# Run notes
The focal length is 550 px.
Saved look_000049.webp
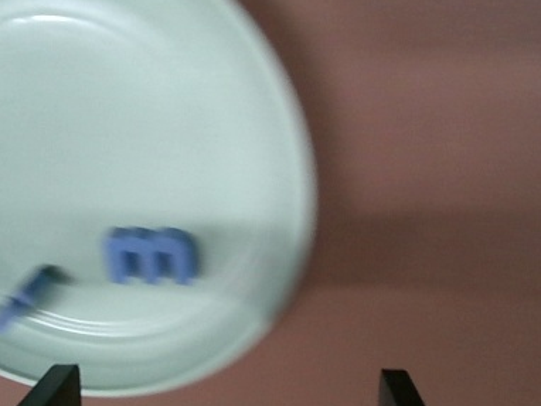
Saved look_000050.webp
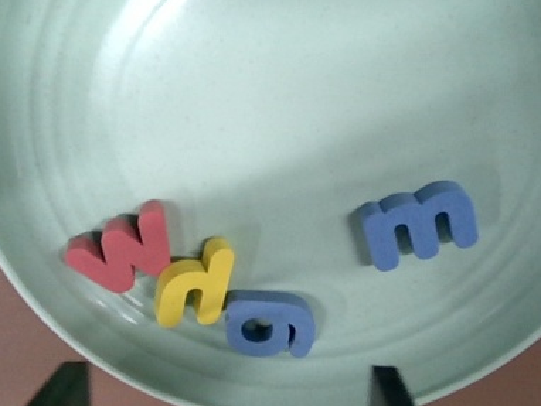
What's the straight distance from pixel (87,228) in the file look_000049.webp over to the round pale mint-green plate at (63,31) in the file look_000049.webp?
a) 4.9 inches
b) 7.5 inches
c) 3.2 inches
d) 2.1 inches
c) 3.2 inches
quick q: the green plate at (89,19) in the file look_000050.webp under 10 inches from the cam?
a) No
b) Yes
b) Yes
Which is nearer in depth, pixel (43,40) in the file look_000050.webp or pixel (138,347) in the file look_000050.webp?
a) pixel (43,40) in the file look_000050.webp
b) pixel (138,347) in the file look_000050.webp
a) pixel (43,40) in the file look_000050.webp
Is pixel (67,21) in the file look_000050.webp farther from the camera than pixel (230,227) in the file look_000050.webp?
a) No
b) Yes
a) No
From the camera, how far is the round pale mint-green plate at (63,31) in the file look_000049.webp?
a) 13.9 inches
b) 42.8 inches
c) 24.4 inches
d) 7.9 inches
d) 7.9 inches
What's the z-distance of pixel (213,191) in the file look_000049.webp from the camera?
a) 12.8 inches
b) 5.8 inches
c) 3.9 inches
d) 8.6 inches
d) 8.6 inches
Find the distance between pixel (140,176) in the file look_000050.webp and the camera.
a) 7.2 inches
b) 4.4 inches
a) 7.2 inches
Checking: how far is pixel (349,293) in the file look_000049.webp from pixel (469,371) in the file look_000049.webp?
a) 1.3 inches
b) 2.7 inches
b) 2.7 inches
